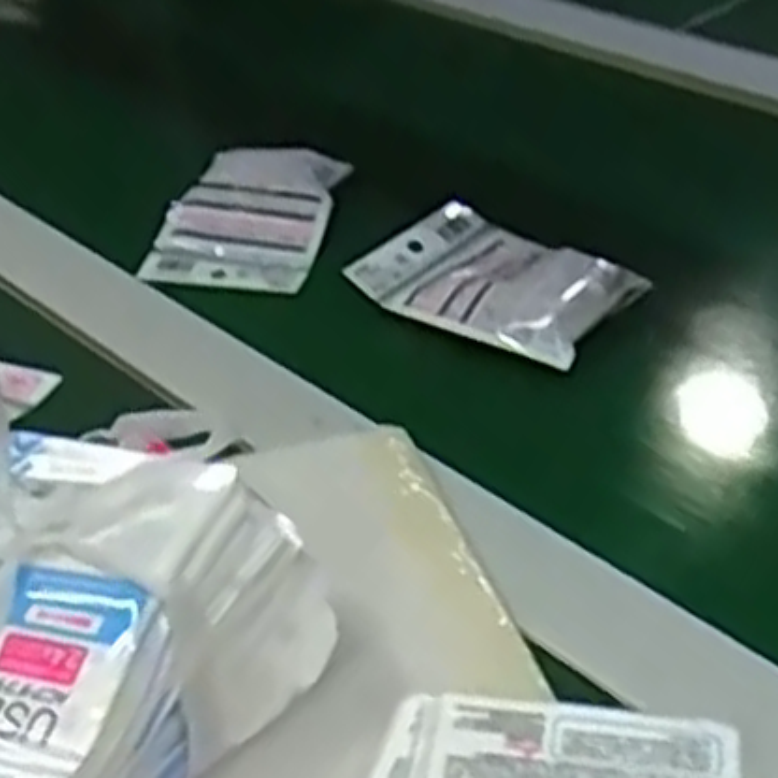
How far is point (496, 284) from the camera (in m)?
0.68
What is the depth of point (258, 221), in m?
0.78
